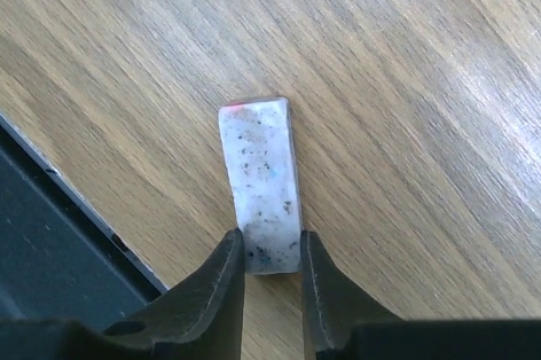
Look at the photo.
**Jaw opening for the speckled white block?
A. 39 millimetres
B. 20 millimetres**
B

**Can you estimate how long the speckled white block is?
A. 53 millimetres
B. 82 millimetres**
A

**What's the distance to the speckled white block from the camera position?
A. 65 millimetres
B. 130 millimetres**
B

